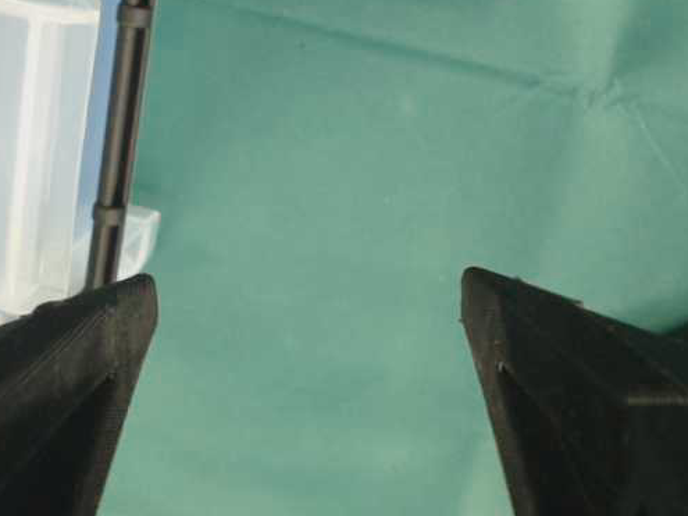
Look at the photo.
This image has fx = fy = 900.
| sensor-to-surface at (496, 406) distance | 145 mm |
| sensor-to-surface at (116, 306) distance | 138 mm |
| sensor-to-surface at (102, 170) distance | 261 mm |
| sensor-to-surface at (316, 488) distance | 420 mm |
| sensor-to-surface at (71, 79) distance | 198 mm |
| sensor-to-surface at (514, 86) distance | 352 mm |
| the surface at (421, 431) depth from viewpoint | 405 mm |
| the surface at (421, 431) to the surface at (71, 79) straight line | 256 mm |
